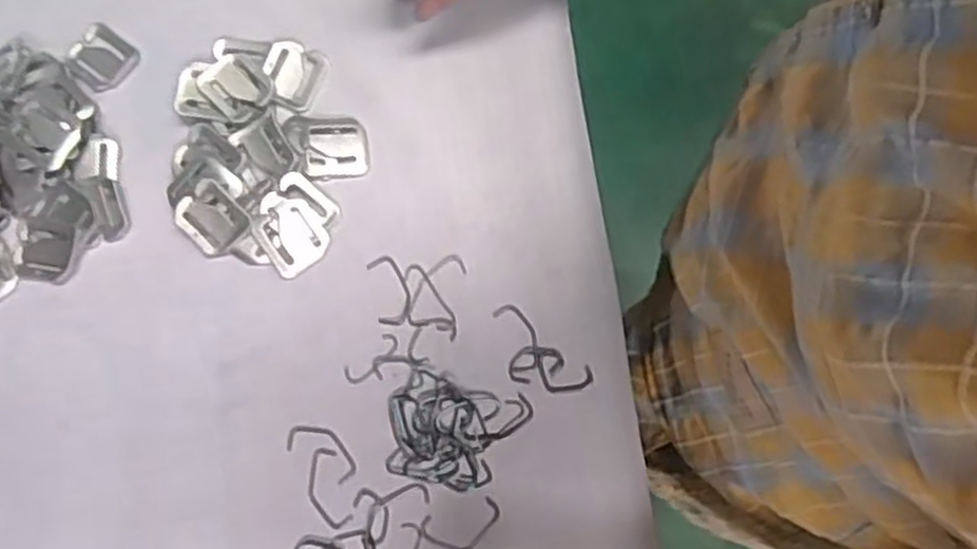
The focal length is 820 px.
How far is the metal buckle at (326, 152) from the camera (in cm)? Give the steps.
Opposite edges: (285, 135), (367, 135)
Actual size ~ 4.8 cm
Size in the image = 367 - 285 = 82 px
Depth = focal length * actual size / size in the image = 820 * 4.8 / 82 = 48.0 cm
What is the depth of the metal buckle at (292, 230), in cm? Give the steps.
Opposite edges: (292, 198), (292, 279)
Actual size ~ 4.7 cm
Size in the image = 279 - 198 = 81 px
Depth = focal length * actual size / size in the image = 820 * 4.7 / 81 = 47.6 cm
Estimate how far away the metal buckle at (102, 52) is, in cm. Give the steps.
Opposite edges: (77, 41), (123, 80)
Actual size ~ 3.7 cm
Size in the image = sqrt((123 - 77)**2 + (80 - 41)**2) = 60 px
Depth = focal length * actual size / size in the image = 820 * 3.7 / 60 = 50.6 cm
